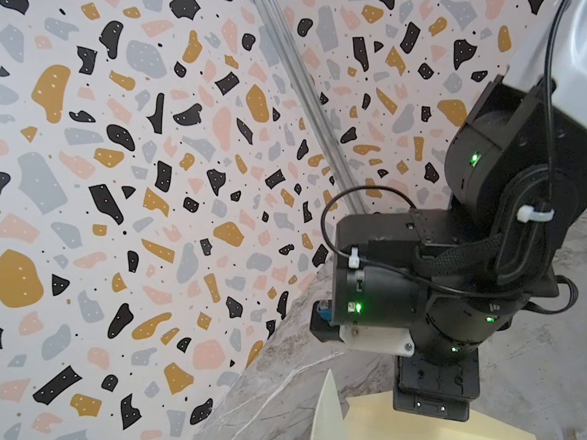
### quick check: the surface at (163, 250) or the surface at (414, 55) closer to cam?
the surface at (163, 250)

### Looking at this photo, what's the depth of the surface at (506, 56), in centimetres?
about 64.1cm

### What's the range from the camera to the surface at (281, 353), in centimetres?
about 63.5cm

